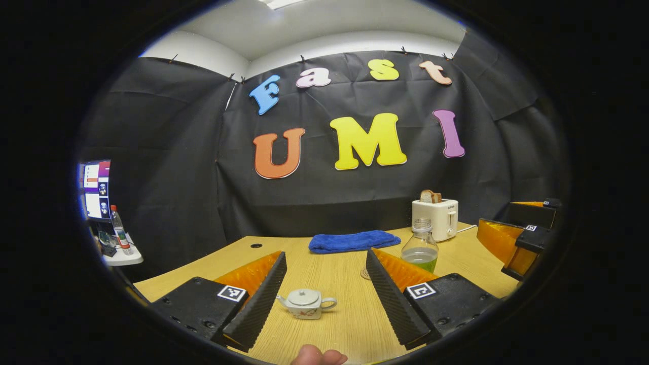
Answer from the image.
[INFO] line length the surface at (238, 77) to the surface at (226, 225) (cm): 128
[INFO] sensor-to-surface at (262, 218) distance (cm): 77
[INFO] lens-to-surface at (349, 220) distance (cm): 69
